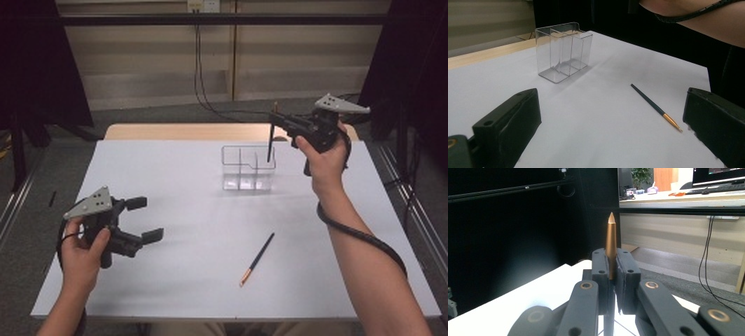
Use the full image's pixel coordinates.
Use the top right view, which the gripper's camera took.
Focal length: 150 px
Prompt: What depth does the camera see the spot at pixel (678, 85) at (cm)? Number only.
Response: 40.1

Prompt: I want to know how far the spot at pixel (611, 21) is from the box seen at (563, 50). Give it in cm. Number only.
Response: 84.5

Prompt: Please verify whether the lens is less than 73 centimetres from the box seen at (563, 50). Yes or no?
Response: yes

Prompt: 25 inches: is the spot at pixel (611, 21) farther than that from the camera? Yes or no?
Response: yes

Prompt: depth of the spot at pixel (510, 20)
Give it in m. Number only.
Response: 1.506

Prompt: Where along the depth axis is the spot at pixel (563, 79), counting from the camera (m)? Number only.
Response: 0.340

